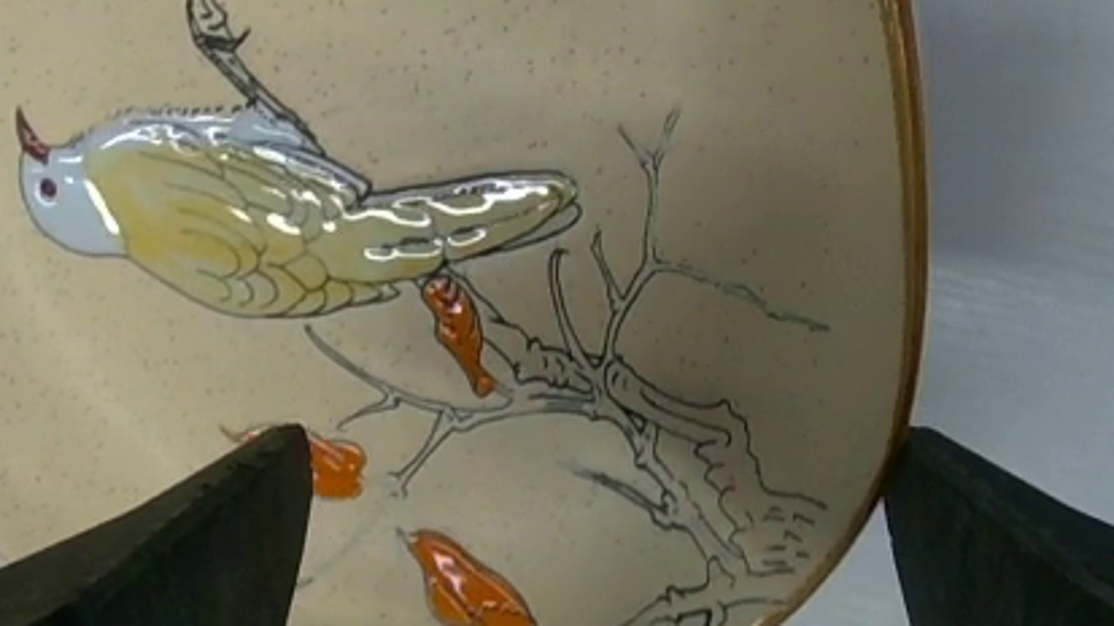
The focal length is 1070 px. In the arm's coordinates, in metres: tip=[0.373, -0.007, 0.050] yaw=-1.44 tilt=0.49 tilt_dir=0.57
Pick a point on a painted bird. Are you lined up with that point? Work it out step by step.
Painted bird: pixel (227, 206)
Where the gripper would land: (614, 398)
Gap right in the image ≈ -0.066 m
Gap up in the image ≈ 0.025 m
Image right, in the arm's axes = (cos(yaw), sin(yaw)) = (cos(-1.44), sin(-1.44)) = (0.130, -0.991)
Image up, in the arm's axes = (-sin(yaw), cos(yaw)) = (0.991, 0.130)
Move = gap right * image right + gap up * image up = -0.066 * (0.130, -0.991) + 0.025 * (0.991, 0.130) = (0.016, 0.069) m
Goal = tip + move = (0.373, -0.007) + (0.016, 0.069) = (0.389, 0.062) m
Length of the move = sqrt(0.016^2 + 0.069^2) = 0.071 m
Lined up (within 0.02 m)? 0.071 >= 0.02, so no
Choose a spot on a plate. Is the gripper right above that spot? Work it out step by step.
Plate: pixel (370, 39)
Where the gripper would land: (614, 398)
Gap right in the image ≈ -0.037 m
Gap up in the image ≈ 0.053 m
Image right, in the arm's axes = (cos(yaw), sin(yaw)) = (cos(-1.44), sin(-1.44)) = (0.130, -0.991)
Image up, in the arm's axes = (-sin(yaw), cos(yaw)) = (0.991, 0.130)
Move = gap right * image right + gap up * image up = -0.037 * (0.130, -0.991) + 0.053 * (0.991, 0.130) = (0.048, 0.044) m
Goal = tip + move = (0.373, -0.007) + (0.048, 0.044) = (0.421, 0.037) m
Length of the move = sqrt(0.048^2 + 0.044^2) = 0.065 m
Lined up (within 0.02 m)? 0.065 >= 0.02, so no
